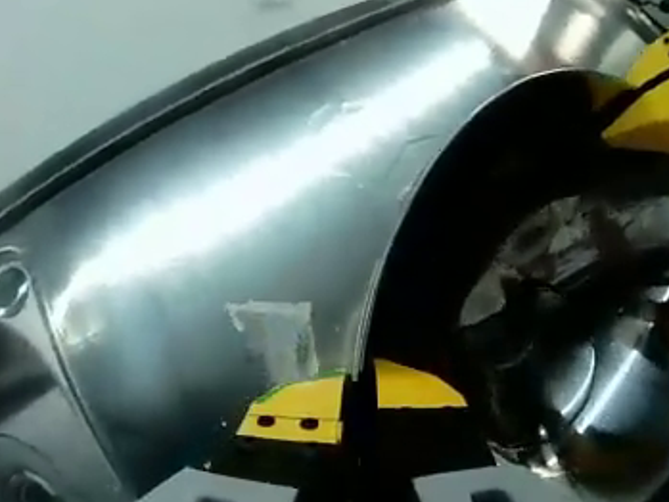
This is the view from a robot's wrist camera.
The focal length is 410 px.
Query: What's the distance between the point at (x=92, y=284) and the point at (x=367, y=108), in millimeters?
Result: Approximately 222 mm
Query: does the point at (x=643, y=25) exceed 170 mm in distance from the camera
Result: Yep
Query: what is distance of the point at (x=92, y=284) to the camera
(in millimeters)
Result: Approximately 226 mm
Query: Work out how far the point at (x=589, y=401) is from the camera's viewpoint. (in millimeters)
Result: Approximately 160 mm
